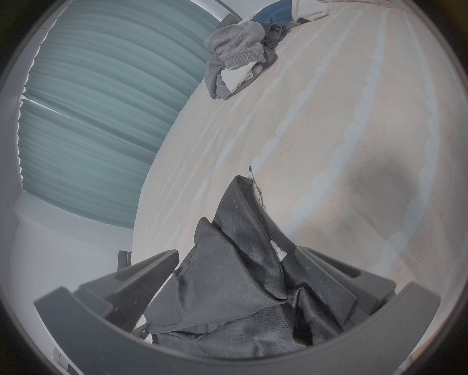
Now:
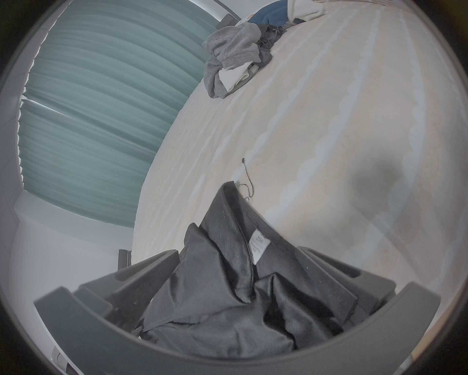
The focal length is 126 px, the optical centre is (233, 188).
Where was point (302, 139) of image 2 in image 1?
[316, 148]
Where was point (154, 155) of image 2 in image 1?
[154, 156]
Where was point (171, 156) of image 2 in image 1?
[172, 158]
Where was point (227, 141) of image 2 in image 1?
[231, 146]
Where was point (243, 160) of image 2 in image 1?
[250, 168]
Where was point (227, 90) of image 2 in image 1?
[230, 91]
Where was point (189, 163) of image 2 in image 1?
[190, 168]
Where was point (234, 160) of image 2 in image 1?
[240, 167]
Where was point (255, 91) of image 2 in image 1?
[261, 93]
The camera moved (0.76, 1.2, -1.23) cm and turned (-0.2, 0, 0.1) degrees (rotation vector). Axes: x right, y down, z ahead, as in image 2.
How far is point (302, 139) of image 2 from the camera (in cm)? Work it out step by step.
Match in image 1: (316, 148)
Lens distortion: too large to triangulate
Estimated depth ≈ 11.7 cm
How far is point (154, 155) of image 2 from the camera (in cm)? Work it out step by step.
Match in image 1: (154, 156)
Lens distortion: too large to triangulate
Estimated depth ≈ 142.2 cm
